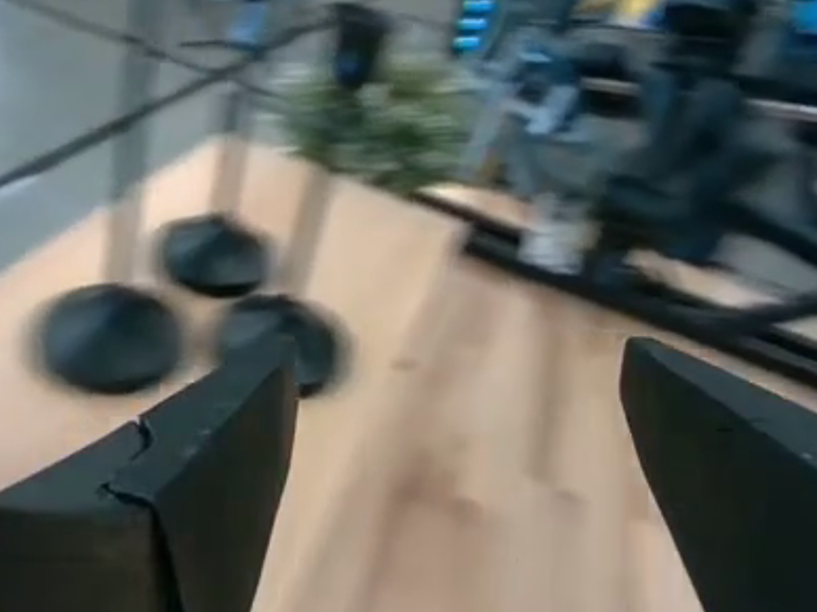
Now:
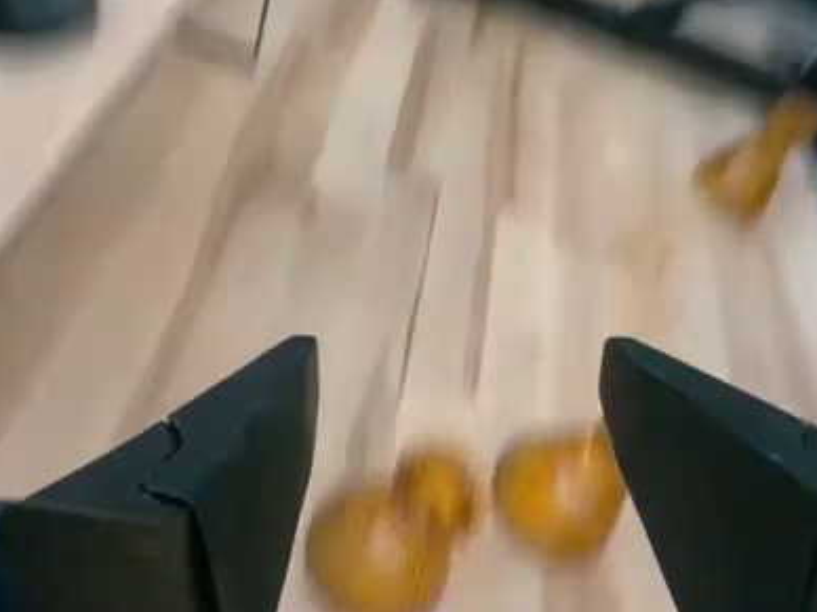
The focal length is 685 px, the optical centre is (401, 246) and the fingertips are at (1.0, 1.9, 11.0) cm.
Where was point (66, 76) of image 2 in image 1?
[326, 422]
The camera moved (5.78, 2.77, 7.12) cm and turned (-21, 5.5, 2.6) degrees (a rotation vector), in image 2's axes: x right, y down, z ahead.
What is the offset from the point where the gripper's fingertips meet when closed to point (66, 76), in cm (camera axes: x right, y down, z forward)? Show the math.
Same point in image 1: (326, 422)
Lens distortion: small
Without the rotation = (326, 422) rotated by (21, -5.5, -2.6) degrees = (263, 172)
Disparity in x = 263 - 66 = 197 px
Pixels from centre = 263 - 401 = -138 px
Depth = (focal length × move right - pixels from centre × move ahead) / disparity = (685 × 5.78 - (-138) × 7.12) / 197 = (3959.3 - (-982.56)) / 197 = 4941.86 / 197 = 25.1 cm
Right of the camera = (x - centre x) × depth / focal length = (66 - 401) × 25.1 / 685 = -12.3 cm
Down from the camera = (y - centre y) × depth / focal length = (76 - 246) × 25.1 / 685 = -6.2 cm
From the fingertips = (right, down, depth) - fingertips = (-12.3, -6.2, 25.1) - (1.0, 1.9, 11.0) = (-13.3, -8.1, 14.1) cm
Between the fingers? no
